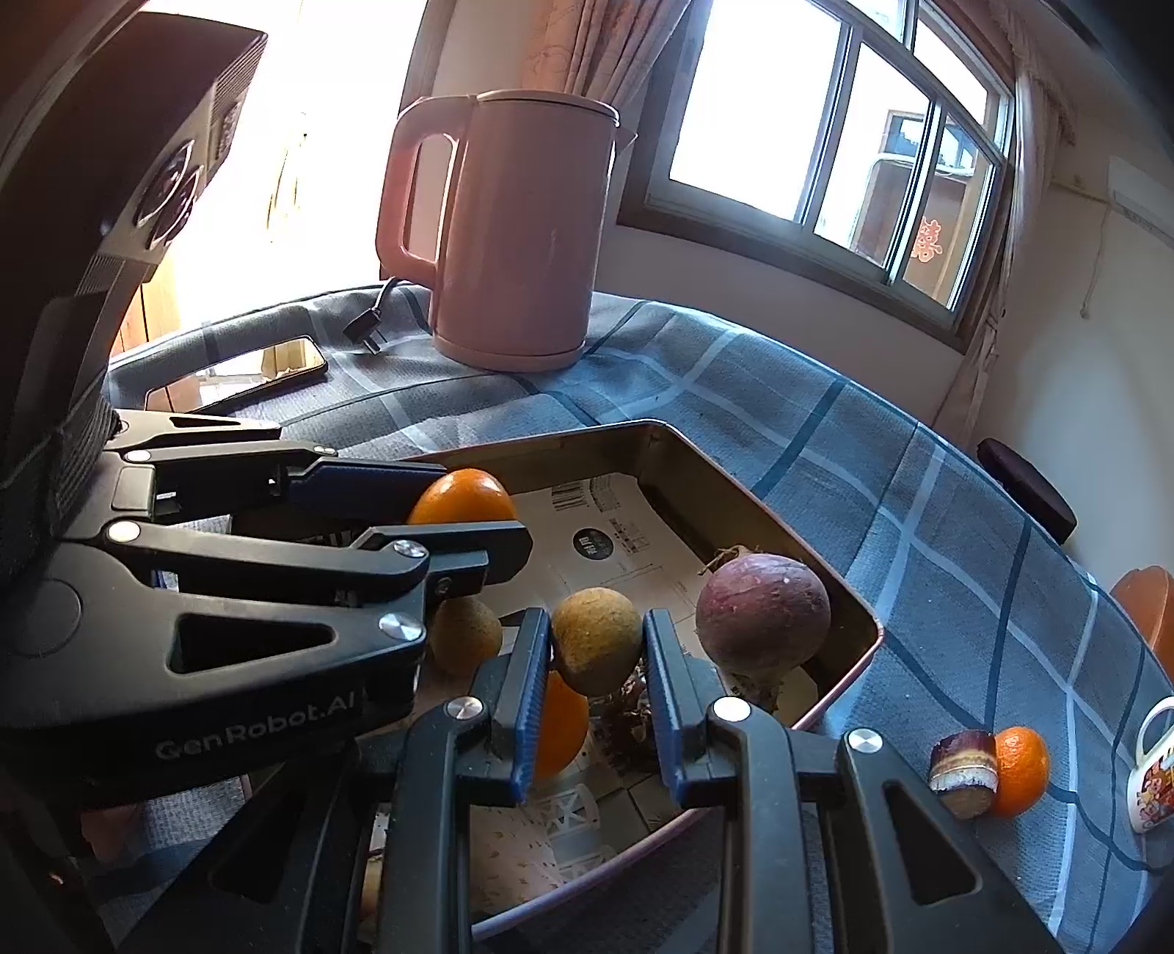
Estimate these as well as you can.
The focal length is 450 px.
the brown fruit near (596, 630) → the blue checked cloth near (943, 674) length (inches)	8
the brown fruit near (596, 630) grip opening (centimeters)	2
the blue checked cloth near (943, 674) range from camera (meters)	0.18
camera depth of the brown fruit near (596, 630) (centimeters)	11
